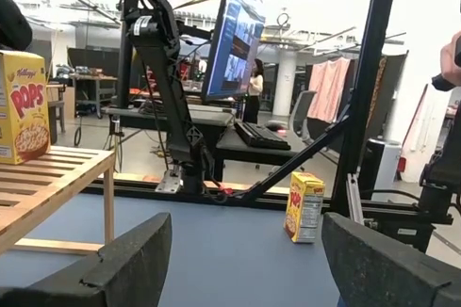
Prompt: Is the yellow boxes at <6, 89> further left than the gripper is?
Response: yes

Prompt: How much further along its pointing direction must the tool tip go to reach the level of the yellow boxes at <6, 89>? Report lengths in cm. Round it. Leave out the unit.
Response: 23

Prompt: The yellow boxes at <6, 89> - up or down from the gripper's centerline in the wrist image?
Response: up

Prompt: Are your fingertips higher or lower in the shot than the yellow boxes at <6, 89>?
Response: lower

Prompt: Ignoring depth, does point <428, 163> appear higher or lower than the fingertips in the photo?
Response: higher

